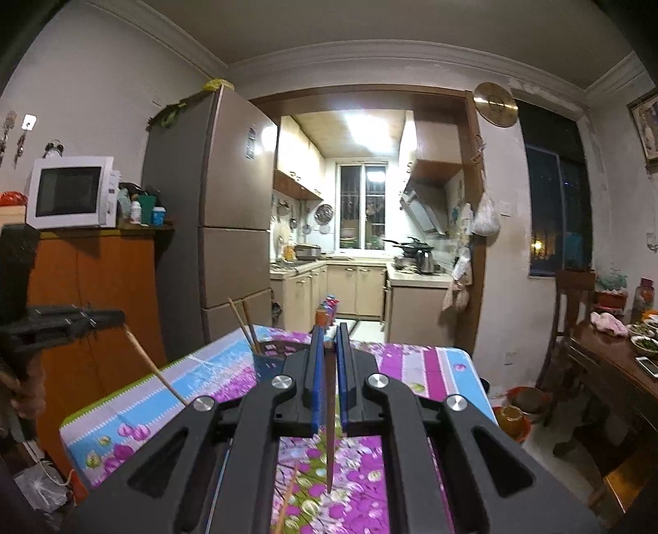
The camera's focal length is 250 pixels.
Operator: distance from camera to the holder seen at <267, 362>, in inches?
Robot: 15.4 in
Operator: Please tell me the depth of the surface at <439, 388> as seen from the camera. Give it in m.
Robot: 0.502 m
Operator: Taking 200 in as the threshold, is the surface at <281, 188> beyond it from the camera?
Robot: nope
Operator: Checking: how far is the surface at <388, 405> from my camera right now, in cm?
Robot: 6.4 cm
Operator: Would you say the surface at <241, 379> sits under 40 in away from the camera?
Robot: yep
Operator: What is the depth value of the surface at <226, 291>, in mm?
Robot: 1118 mm
